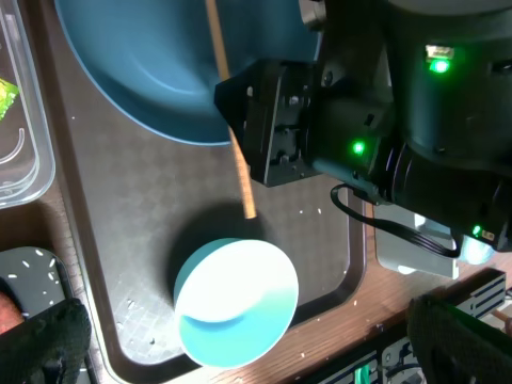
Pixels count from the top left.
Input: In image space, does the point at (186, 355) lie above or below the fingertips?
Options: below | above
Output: below
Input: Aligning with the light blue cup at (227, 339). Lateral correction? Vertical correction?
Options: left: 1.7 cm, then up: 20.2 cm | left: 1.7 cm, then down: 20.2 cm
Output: left: 1.7 cm, then down: 20.2 cm
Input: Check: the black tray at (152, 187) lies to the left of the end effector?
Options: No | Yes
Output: Yes
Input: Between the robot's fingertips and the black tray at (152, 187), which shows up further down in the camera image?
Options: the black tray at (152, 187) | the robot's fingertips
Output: the robot's fingertips
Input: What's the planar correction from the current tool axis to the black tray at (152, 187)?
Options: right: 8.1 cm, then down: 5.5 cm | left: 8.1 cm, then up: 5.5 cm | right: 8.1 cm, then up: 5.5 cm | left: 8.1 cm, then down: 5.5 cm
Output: left: 8.1 cm, then down: 5.5 cm
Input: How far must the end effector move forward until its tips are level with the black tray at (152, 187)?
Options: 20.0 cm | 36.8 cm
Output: 20.0 cm
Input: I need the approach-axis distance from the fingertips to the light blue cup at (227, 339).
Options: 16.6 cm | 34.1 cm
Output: 16.6 cm
